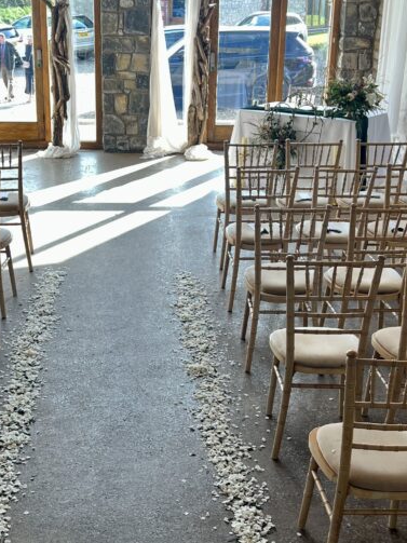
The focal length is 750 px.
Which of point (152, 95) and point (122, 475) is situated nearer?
point (122, 475)

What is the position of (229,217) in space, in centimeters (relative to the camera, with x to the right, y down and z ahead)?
(18, -38, 533)

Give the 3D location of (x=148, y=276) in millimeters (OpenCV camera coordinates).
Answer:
(-393, 39, 5320)

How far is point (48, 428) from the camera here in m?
3.33

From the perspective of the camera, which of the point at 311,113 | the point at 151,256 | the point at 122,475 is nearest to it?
the point at 122,475

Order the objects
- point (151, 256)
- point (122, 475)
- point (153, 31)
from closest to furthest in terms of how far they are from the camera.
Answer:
point (122, 475) → point (151, 256) → point (153, 31)

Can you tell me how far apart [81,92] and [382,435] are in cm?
807

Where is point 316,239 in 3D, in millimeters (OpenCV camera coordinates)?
(640, -182, 4299)

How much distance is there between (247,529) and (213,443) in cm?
59

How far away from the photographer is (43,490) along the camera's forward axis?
2889mm

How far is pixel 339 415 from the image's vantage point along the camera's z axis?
3.52 m

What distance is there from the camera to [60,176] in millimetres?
8390

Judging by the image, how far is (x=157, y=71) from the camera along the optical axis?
931 centimetres

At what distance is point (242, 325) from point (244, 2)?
6501 millimetres

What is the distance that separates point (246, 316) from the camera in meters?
4.30

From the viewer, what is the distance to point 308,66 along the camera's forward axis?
9.92 m

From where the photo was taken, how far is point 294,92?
7948 mm

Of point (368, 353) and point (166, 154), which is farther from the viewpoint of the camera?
point (166, 154)

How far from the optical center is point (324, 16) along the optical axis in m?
9.79

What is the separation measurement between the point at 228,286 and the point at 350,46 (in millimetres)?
5600

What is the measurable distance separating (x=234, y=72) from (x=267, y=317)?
6.09m

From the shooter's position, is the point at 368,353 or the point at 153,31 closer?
the point at 368,353

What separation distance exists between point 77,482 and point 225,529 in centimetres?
64
